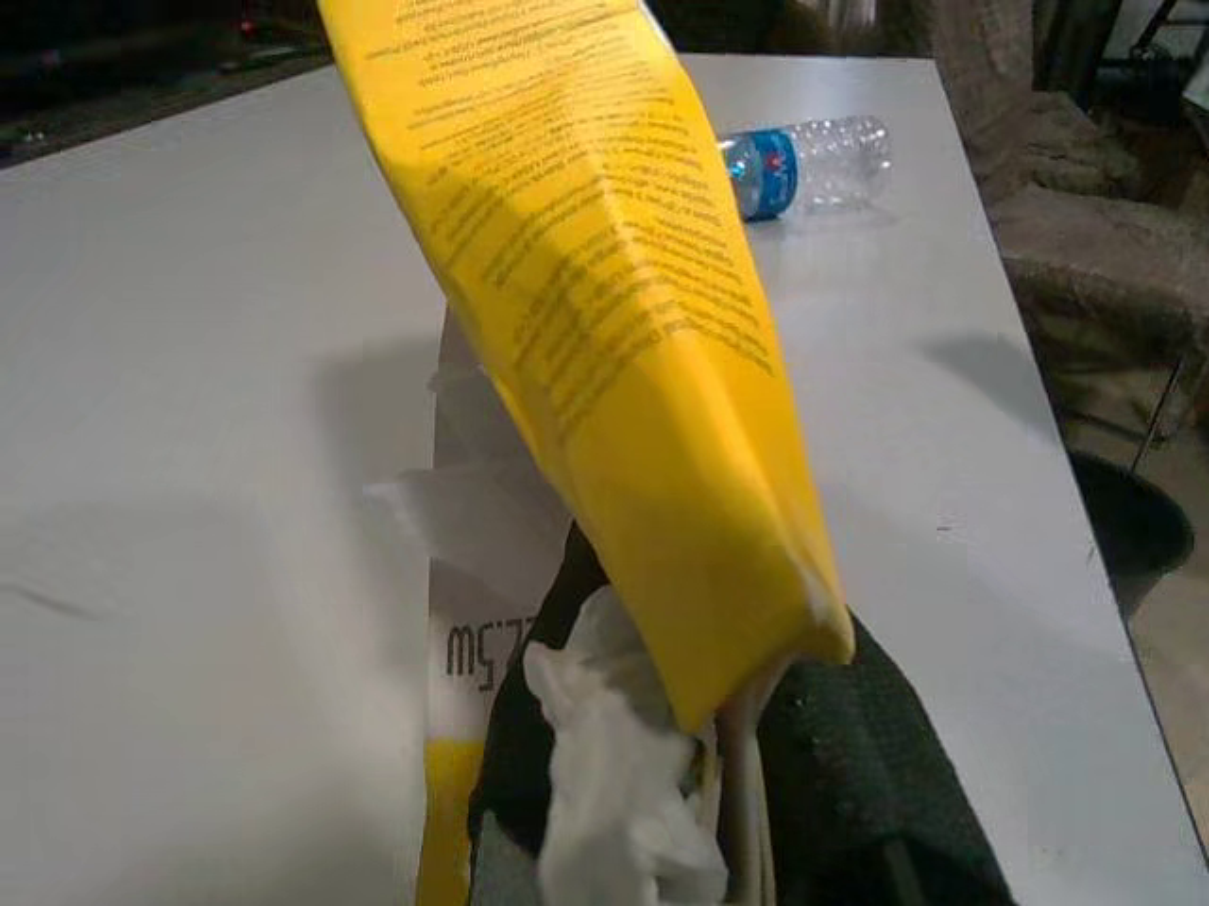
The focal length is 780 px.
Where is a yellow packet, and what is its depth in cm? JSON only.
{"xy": [539, 131], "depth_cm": 9.1}
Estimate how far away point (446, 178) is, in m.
0.090
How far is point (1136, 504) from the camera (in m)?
0.913
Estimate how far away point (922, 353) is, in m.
0.321
